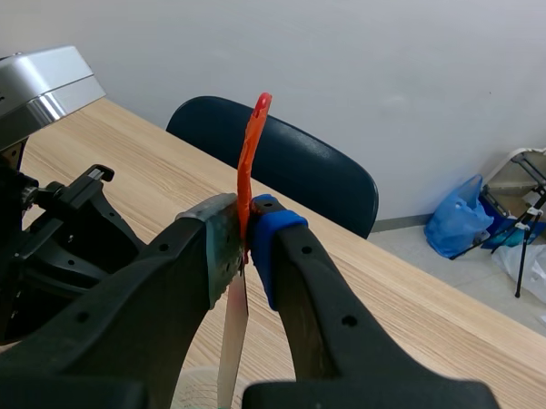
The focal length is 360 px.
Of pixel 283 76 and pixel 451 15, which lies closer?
pixel 283 76

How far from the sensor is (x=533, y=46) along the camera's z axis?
1349 millimetres

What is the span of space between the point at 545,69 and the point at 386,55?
2.889 ft

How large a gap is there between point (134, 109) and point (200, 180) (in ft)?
1.522

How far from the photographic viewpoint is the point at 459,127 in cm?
151.6

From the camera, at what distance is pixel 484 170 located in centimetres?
184.5

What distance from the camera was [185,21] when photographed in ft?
2.746

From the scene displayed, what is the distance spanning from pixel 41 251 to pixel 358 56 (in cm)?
109.2

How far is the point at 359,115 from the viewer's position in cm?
125.7

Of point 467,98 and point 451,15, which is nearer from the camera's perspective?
point 451,15

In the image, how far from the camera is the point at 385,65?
3.777 feet

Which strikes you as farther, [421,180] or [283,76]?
[421,180]

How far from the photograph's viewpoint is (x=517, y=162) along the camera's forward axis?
183.9cm

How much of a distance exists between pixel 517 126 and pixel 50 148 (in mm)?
1926

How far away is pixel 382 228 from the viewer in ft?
6.081

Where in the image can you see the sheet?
(233, 342)

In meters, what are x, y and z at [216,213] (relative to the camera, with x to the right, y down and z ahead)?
(-0.017, 0.003, 0.108)

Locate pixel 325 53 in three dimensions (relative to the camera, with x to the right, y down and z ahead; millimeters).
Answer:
(156, -447, 1039)
